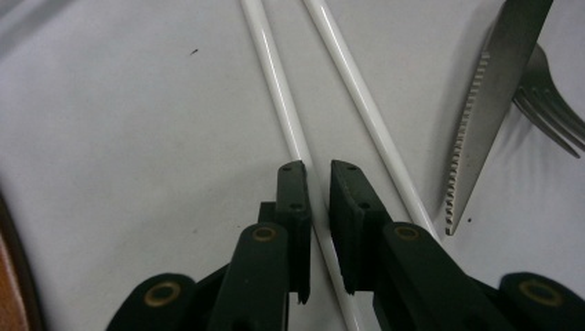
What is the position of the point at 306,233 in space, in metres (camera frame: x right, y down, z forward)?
(0.003, 0.016, 0.071)

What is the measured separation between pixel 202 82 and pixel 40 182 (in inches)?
2.60

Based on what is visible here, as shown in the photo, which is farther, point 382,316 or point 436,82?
point 436,82

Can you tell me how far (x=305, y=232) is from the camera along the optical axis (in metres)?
0.071

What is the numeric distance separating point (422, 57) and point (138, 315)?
13.0 centimetres

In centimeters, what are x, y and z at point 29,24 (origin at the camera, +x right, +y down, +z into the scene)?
(-9.7, -5.2, 11.0)

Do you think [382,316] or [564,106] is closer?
[382,316]

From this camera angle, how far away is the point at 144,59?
0.112 meters

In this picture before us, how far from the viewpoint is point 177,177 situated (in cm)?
10.8

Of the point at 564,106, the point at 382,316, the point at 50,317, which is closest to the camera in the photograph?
the point at 382,316

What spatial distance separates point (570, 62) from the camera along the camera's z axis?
0.434ft

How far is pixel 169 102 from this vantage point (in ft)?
0.365

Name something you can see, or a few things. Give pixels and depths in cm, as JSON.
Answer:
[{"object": "fork", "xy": [552, 116], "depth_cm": 11.5}, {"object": "serrated knife", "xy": [484, 116], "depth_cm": 11.3}]

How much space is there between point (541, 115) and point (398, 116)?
54 mm

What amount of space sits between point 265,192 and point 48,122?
0.267 feet

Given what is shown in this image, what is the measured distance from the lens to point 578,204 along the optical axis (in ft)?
0.405

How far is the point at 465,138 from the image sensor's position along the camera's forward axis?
11.1 cm

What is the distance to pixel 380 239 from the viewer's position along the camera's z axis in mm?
70
